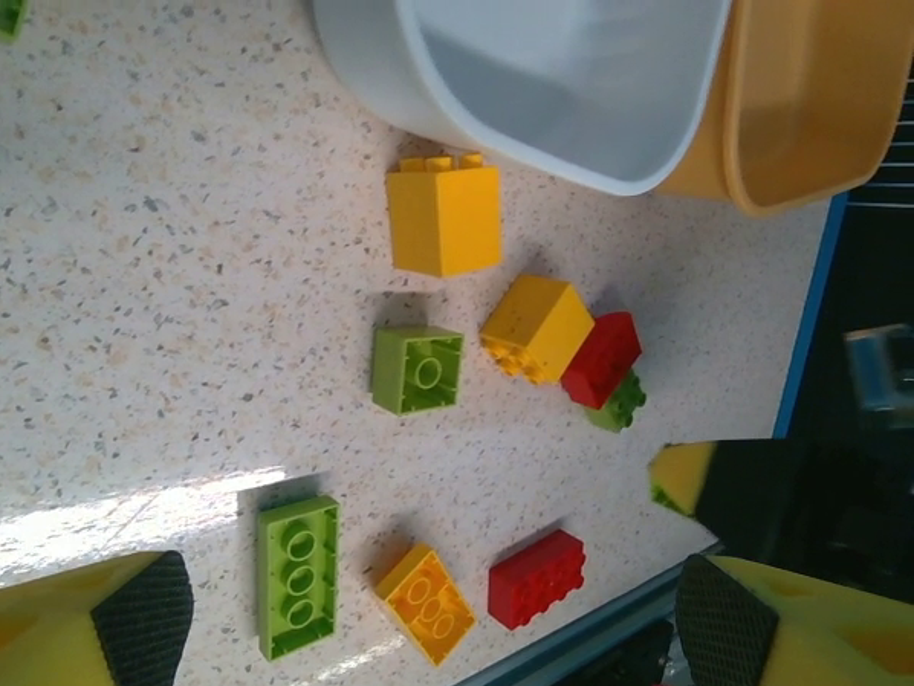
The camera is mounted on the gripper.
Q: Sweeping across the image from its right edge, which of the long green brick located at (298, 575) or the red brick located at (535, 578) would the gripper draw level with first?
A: the red brick
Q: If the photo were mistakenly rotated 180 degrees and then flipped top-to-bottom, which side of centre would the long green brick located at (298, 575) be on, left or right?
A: right
